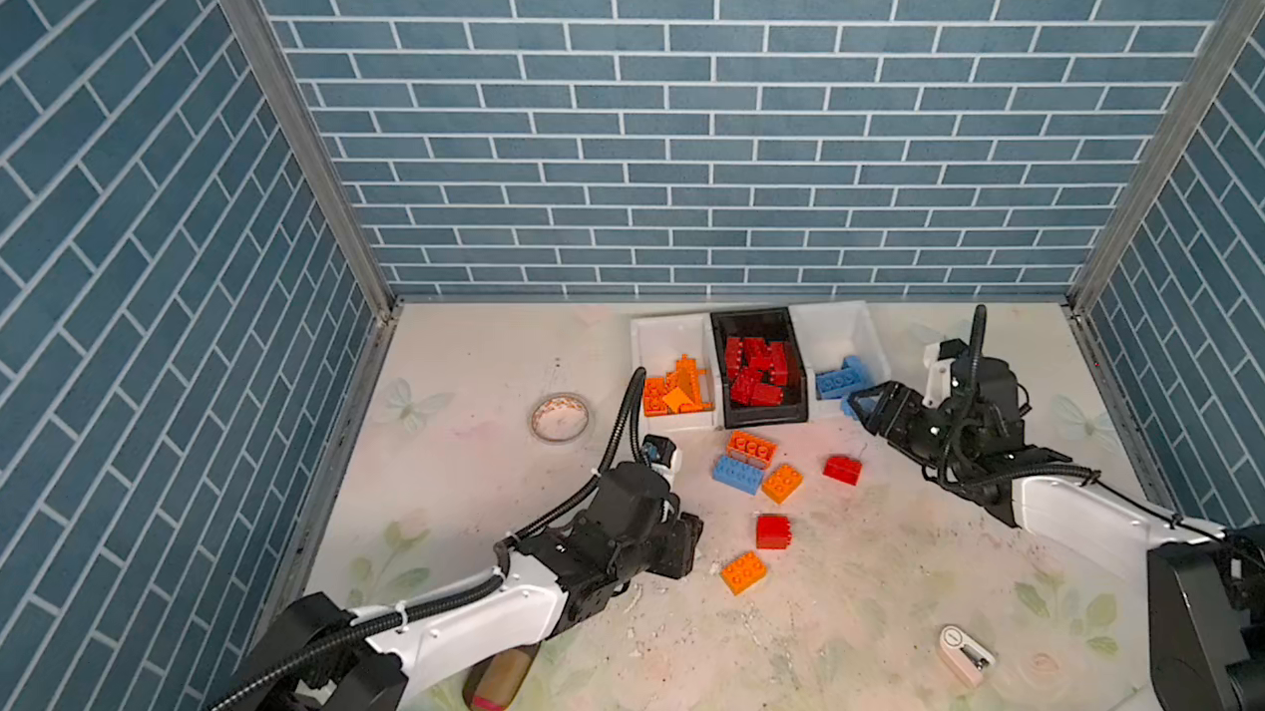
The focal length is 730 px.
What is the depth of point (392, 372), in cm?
114.4
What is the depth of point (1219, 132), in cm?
95.1
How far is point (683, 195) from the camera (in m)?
1.112
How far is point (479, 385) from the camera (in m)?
1.120
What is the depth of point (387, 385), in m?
1.120
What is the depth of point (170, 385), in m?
0.771
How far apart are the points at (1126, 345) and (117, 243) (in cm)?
132.1
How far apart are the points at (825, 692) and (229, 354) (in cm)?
80.1
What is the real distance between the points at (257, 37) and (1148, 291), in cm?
125.9
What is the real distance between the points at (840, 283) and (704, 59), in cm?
46.8
